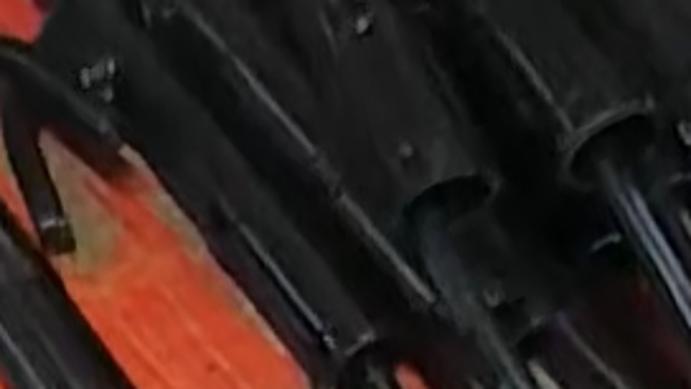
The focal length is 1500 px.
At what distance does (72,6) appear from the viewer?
0.455 metres

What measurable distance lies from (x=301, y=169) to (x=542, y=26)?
7.3 cm

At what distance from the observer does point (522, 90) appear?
1.214ft

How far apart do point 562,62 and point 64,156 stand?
154mm

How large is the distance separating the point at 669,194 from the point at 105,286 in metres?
0.153

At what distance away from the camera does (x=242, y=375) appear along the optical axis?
40.8 cm

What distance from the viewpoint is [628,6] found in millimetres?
367

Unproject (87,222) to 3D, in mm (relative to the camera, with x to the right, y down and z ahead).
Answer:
(-74, 8, 427)

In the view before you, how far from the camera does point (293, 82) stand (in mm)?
401

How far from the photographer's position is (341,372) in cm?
39.4

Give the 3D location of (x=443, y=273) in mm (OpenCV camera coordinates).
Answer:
(24, 19, 373)

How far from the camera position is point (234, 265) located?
0.417 m

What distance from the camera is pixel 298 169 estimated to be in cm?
40.1

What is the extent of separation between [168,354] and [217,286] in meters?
0.026

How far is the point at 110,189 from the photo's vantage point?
0.437 meters

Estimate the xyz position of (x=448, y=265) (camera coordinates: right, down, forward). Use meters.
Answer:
(0.025, 0.018, 0.373)
